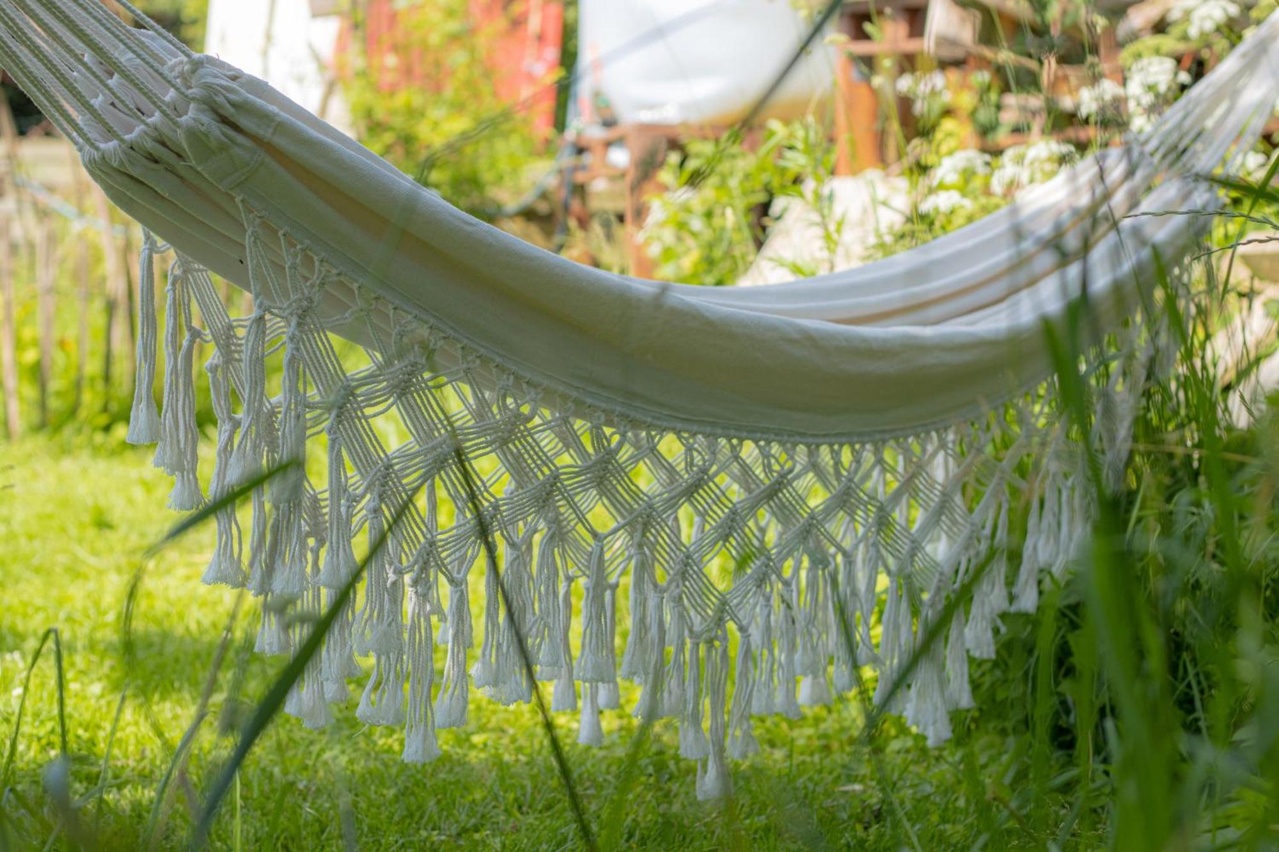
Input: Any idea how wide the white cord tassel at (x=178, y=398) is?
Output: 4 centimetres
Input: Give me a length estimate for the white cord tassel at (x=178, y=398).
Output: 31 centimetres
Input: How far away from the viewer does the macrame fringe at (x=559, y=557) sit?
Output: 267 centimetres
